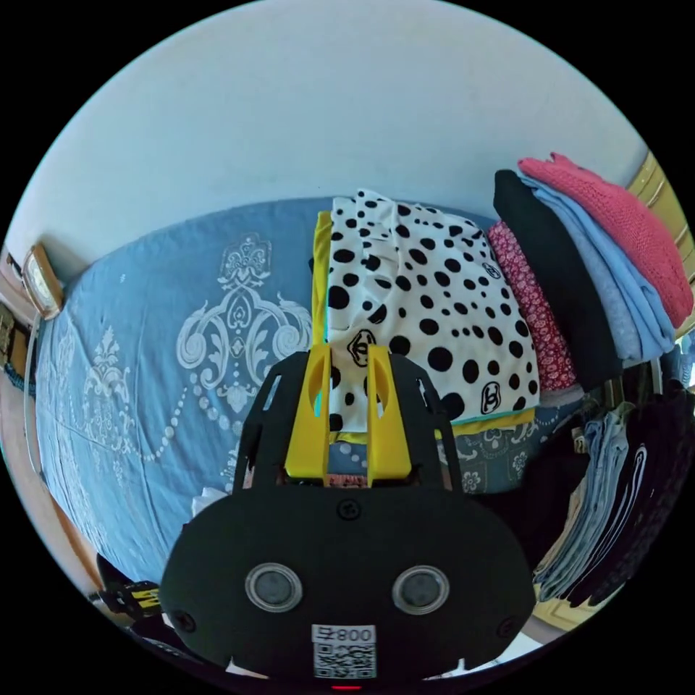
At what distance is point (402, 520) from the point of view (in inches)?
1.62
